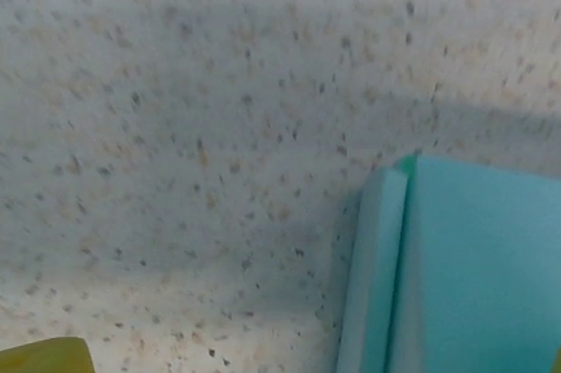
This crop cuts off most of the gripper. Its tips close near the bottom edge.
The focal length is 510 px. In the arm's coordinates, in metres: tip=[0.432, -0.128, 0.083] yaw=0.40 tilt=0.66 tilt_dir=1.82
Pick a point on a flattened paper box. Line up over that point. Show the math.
Flattened paper box: pixel (547, 285)
Spot straight below the gripper: (296, 328)
Error right in the picture ≈ 0.054 m
Error up in the picture ≈ 0.014 m
Picture right, in the arm's axes = (cos(yaw), sin(yaw)) = (cos(0.40), sin(0.40)) = (0.921, 0.389)
Picture up, in the arm's axes = (-sin(yaw), cos(yaw)) = (-0.389, 0.921)
Move = error right × picture right + error up × picture up = 0.054 × (0.921, 0.389) + 0.014 × (-0.389, 0.921) = (0.044, 0.034) m
Goal = tip + move = (0.432, -0.128) + (0.044, 0.034) = (0.476, -0.094) m
Distance to move = √(0.044² + 0.034²) = 0.056 m
Lined up before the move (within 0.02 m)? 0.056 ≥ 0.02, so no
